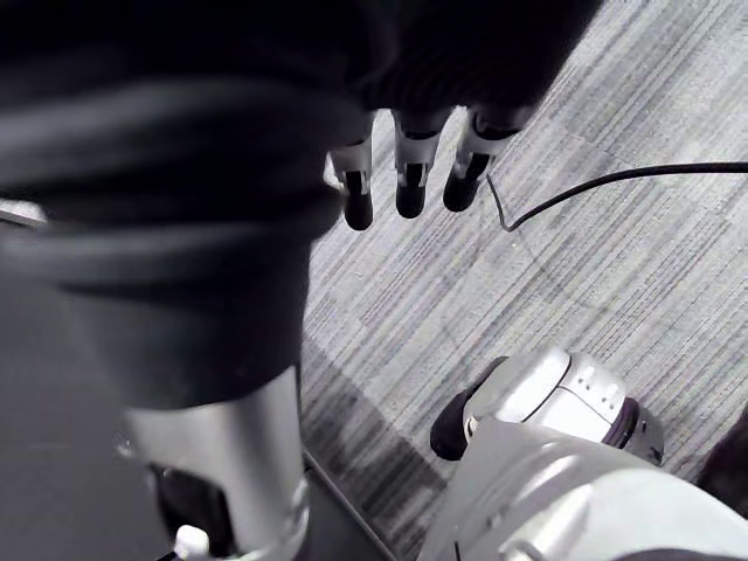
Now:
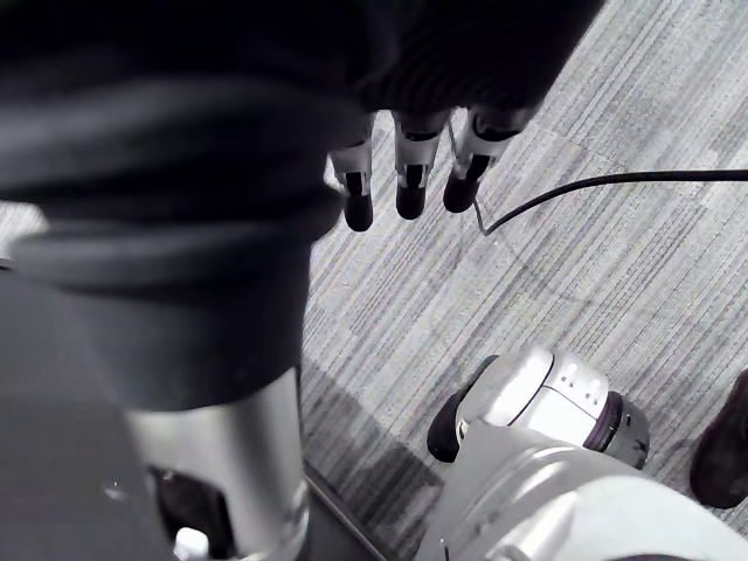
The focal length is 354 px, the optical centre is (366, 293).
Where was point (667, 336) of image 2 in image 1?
[682, 349]
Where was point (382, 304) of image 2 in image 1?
[394, 297]
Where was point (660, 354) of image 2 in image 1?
[674, 367]
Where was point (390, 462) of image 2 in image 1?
[391, 455]
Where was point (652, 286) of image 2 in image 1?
[670, 298]
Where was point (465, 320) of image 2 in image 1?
[477, 320]
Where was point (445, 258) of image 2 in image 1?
[462, 256]
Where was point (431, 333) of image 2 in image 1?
[442, 330]
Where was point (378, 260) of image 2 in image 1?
[393, 253]
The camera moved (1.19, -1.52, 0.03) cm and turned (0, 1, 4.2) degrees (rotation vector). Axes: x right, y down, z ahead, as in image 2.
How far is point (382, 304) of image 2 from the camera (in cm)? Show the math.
Same point in image 1: (394, 297)
Lens distortion: small
With the camera's turn undone = (394, 297) rotated by (0, -1, -4.2) degrees = (388, 295)
Parallax in y = 295 - 304 = -9 px, too small to triangulate
Depth by eye ≈ 64.9 cm
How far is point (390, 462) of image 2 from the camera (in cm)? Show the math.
Same point in image 1: (391, 455)
Lens distortion: small
With the camera's turn undone = (391, 455) rotated by (0, -1, -4.2) degrees = (397, 453)
Parallax in y = 453 - 462 = -9 px, too small to triangulate
Depth by eye ≈ 62.3 cm
